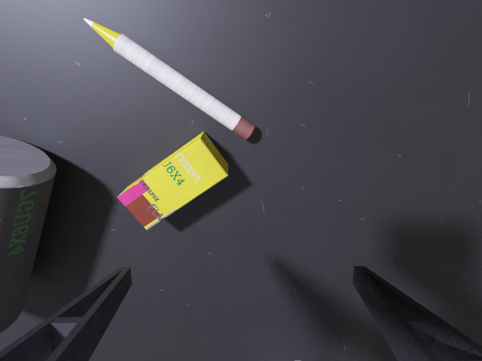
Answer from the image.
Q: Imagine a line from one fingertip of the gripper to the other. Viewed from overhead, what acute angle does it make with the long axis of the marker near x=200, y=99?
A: About 35 deg.
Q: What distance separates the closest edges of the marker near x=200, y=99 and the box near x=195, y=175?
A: About 1.2 centimetres.
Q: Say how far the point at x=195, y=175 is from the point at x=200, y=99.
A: About 4.8 centimetres.
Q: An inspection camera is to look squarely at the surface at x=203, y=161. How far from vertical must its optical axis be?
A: About 0 deg.
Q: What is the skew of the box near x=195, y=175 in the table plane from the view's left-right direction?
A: About 35 deg.
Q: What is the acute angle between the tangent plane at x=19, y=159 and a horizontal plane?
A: About 90 deg.
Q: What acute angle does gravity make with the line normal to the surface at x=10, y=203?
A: About 53 deg.
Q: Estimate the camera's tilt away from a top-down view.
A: About 19 deg.
